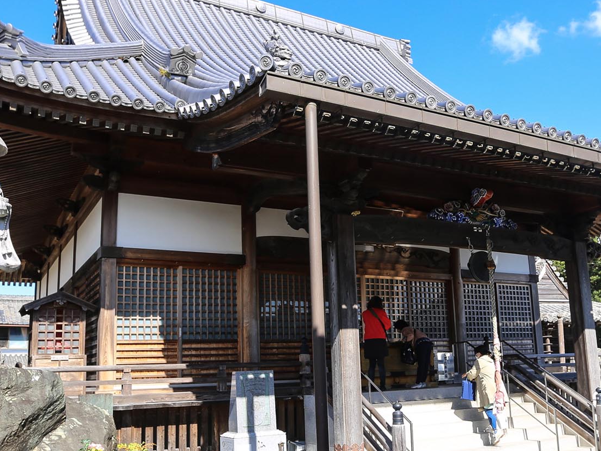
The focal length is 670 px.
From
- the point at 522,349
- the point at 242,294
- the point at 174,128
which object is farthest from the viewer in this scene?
the point at 522,349

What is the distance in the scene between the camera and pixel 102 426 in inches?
295

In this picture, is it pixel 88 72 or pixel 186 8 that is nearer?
pixel 88 72

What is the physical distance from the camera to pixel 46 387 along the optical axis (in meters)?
6.64

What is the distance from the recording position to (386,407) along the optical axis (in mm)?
10717

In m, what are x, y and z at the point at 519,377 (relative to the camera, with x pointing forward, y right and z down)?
(12.48, 4.11, 2.84)

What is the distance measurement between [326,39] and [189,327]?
33.9ft

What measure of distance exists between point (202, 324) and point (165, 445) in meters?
1.87

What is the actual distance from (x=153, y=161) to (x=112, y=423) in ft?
13.2

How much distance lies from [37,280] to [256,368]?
37.5 feet

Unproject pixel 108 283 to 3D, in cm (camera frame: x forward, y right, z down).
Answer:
(1020, -283, 86)

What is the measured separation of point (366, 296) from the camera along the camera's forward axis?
12.9 metres

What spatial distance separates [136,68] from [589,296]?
28.3 feet

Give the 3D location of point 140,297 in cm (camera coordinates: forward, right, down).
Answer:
(1051, -244, 109)

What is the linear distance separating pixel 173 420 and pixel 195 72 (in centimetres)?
533

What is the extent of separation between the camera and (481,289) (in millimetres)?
14585

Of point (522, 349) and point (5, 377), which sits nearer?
point (5, 377)

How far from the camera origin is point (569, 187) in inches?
418

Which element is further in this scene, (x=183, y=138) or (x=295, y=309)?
(x=295, y=309)

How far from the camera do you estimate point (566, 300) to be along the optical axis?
27903 millimetres

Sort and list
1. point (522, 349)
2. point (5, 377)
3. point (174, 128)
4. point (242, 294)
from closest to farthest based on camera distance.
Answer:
point (5, 377), point (174, 128), point (242, 294), point (522, 349)

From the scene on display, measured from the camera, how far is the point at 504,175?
10080 mm

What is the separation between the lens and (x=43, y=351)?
1048 centimetres
